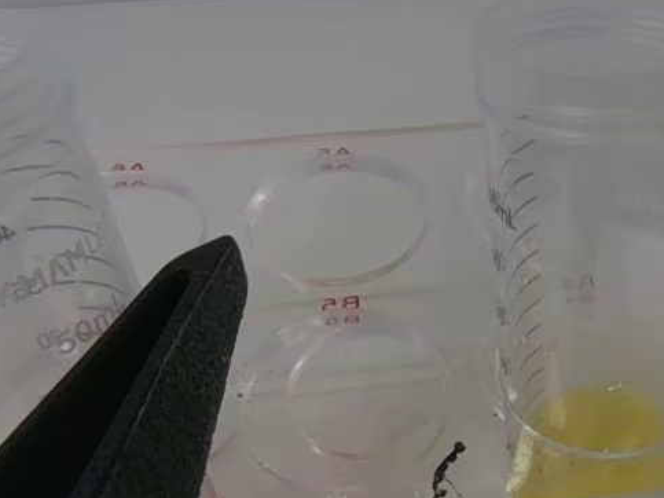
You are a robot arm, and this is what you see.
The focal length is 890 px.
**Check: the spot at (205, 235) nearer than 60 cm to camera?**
yep

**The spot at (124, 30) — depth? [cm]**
33.2

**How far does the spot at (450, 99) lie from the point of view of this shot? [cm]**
28.7

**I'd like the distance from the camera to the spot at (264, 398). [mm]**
220

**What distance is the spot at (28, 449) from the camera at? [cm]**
9.1

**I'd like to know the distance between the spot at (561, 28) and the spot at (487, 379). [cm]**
13.8

